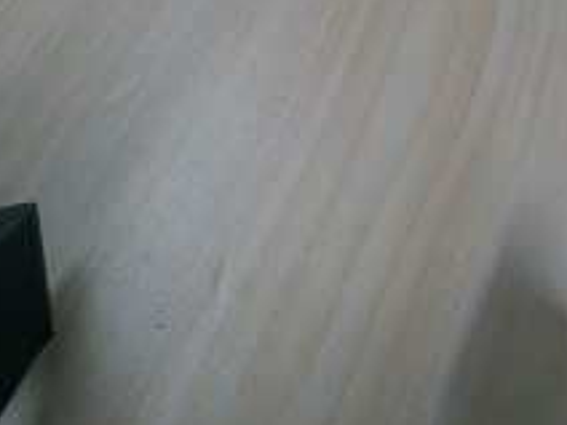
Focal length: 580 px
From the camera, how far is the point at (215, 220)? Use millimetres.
107 mm
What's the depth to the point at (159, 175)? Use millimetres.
110 mm
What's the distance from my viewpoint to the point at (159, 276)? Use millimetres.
102 mm
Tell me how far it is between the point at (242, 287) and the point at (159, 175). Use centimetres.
2.7 cm
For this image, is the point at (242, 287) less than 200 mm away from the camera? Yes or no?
Yes
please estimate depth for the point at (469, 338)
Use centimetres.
10.0 cm
